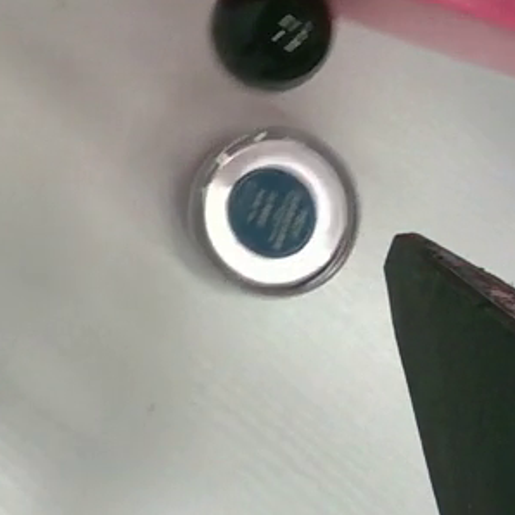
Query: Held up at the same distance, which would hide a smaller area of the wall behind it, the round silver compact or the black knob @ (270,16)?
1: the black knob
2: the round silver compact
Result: 1
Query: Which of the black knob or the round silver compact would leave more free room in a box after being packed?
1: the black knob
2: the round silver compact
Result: 1
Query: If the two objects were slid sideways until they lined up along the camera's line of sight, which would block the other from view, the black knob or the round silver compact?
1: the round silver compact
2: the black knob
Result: 2
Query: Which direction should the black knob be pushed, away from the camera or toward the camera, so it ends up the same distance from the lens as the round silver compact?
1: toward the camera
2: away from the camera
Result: 2
